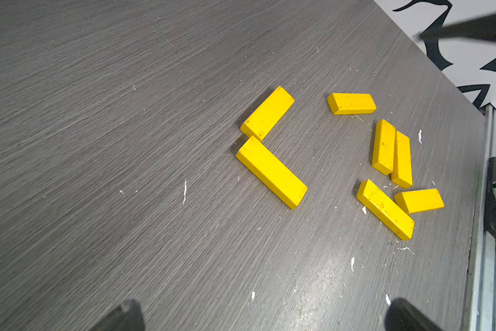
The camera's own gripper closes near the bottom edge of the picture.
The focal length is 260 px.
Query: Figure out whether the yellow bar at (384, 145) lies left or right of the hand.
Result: Right
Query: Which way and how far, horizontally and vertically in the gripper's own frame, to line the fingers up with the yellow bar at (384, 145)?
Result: 197 mm to the right and 61 mm down
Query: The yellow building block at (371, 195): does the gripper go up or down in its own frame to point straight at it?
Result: Down
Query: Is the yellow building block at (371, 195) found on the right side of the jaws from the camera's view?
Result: Yes
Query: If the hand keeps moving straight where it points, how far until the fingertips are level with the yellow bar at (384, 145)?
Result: 313 mm
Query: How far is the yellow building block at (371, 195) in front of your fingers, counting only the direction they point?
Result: 231 mm
